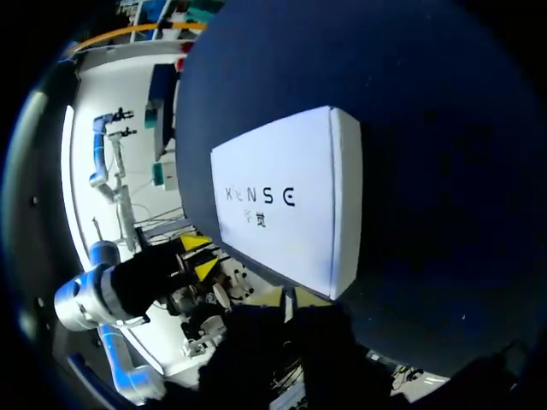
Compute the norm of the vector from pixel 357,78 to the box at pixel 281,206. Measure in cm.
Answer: The direct distance between pixel 357,78 and the box at pixel 281,206 works out to 13.0 cm.
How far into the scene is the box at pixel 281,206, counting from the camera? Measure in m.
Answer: From where the picture was taken, the box at pixel 281,206 is about 0.149 m away.
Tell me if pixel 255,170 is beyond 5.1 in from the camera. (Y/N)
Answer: Y
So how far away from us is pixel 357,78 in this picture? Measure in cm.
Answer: Looking through the camera, pixel 357,78 is about 10.3 cm away.
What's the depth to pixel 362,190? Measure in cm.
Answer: The camera is separated from pixel 362,190 by 13.4 cm.
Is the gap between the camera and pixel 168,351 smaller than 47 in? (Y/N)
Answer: N
